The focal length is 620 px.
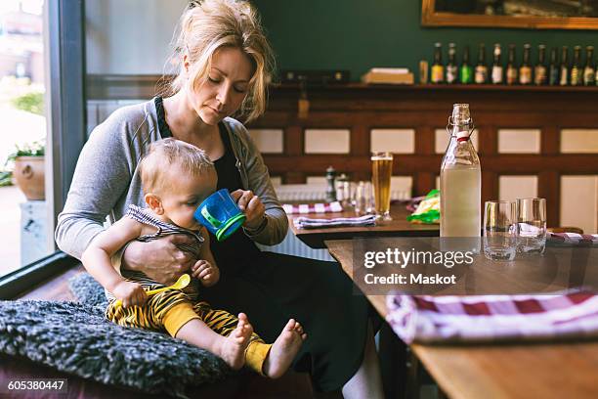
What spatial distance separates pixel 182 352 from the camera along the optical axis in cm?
107

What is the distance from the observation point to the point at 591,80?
4852 millimetres

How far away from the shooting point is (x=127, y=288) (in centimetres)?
119

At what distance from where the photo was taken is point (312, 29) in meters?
4.76

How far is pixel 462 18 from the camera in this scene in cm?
482

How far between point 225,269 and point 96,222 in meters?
0.35

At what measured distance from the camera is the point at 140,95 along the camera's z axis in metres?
3.55

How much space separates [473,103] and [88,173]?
3.86 m

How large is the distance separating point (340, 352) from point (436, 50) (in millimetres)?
3949

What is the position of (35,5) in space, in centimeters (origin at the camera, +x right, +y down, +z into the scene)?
(-105, -77, 246)

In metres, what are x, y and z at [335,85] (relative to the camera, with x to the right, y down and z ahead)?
(0.26, -0.82, 4.46)

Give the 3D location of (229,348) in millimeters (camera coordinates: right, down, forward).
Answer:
(-127, 272, 1126)

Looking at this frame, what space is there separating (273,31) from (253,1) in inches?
12.3

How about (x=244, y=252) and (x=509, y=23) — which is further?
(x=509, y=23)

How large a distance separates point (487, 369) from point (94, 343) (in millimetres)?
716

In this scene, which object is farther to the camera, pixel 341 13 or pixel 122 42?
pixel 341 13

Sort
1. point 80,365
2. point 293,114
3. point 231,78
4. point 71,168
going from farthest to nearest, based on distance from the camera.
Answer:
1. point 293,114
2. point 71,168
3. point 231,78
4. point 80,365

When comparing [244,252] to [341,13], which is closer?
[244,252]

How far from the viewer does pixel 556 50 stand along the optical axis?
16.2 ft

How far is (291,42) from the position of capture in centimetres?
474

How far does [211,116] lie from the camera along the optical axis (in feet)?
5.07

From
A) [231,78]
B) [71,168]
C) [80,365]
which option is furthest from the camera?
[71,168]

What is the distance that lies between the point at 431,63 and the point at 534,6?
3.09 ft
